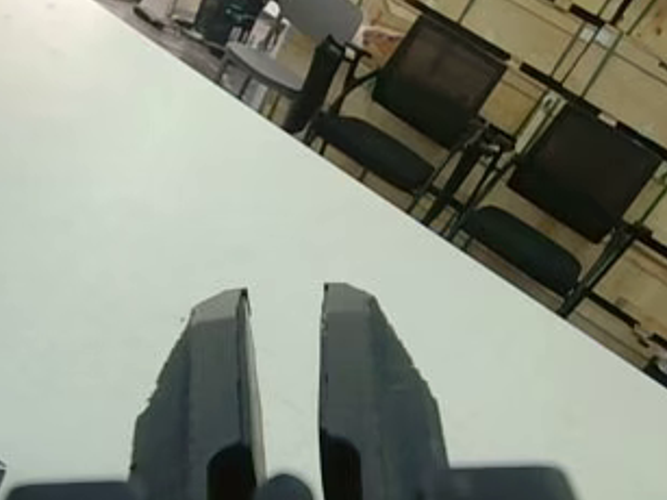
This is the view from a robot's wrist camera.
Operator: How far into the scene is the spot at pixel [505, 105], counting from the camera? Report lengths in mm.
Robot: 2779 mm.
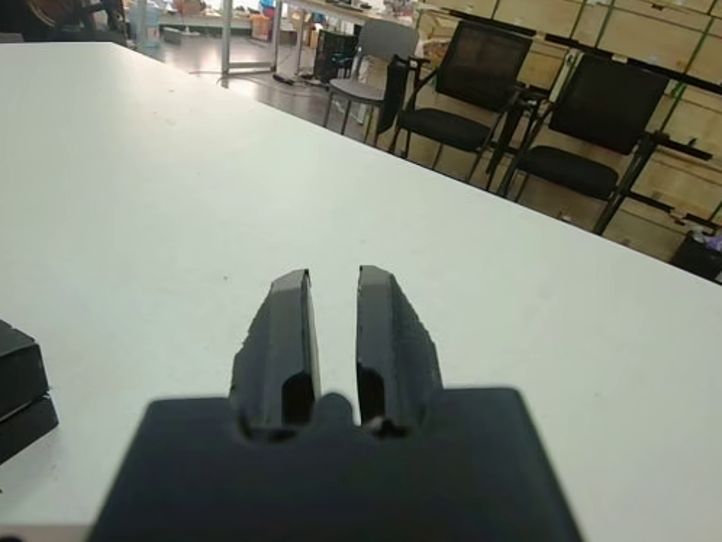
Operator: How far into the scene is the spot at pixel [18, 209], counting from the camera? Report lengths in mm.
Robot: 328 mm.
